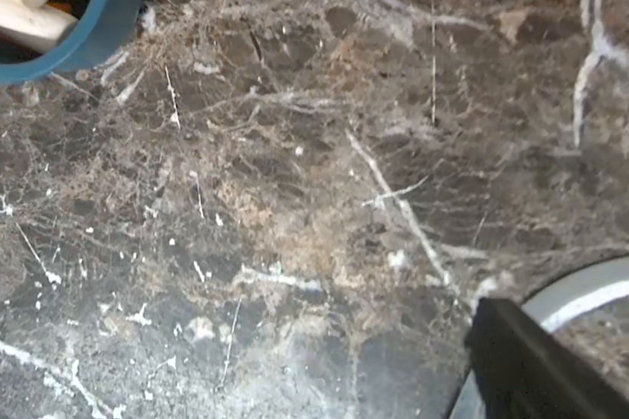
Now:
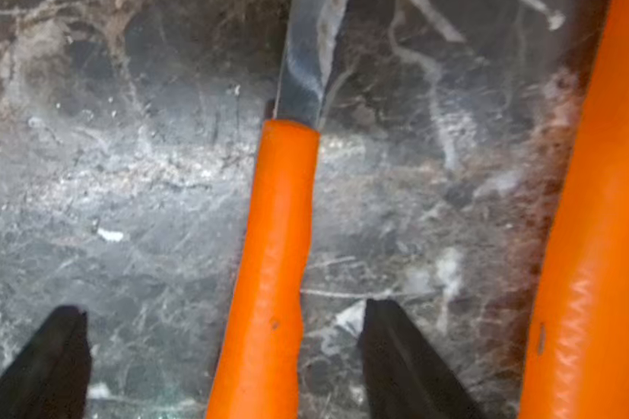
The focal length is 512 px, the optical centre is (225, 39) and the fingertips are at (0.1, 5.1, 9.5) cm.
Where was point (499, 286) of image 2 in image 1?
out of view
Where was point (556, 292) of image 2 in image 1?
out of view
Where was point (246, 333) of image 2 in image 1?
out of view
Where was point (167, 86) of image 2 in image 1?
[377, 388]
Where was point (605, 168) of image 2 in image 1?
out of view
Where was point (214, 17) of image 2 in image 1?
[417, 361]
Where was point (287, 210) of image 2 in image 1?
out of view
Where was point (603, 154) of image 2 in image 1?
out of view
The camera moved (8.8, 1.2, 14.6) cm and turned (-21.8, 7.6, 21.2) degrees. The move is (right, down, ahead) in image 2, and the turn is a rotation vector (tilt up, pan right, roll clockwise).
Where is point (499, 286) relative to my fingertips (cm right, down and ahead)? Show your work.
Match in image 1: out of view, so can't triangulate
Depth by eye ≈ 15.2 cm
Right of the camera ≈ 8.1 cm
Down from the camera ≈ 6.9 cm
Offset = (right, down, depth) − fingertips = (8.1, 6.9, 15.2) − (0.1, 5.1, 9.5) = (8.0, 1.8, 5.7) cm
Would the fingertips close on that exact spot? no
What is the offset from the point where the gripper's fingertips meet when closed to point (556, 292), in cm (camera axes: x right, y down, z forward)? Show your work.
Match in image 1: out of view, so can't triangulate
Depth by eye ≈ 13.4 cm
Right of the camera ≈ 8.7 cm
Down from the camera ≈ 6.2 cm
Offset = (right, down, depth) − fingertips = (8.7, 6.2, 13.4) − (0.1, 5.1, 9.5) = (8.6, 1.1, 3.9) cm
Would the fingertips close on that exact spot? no
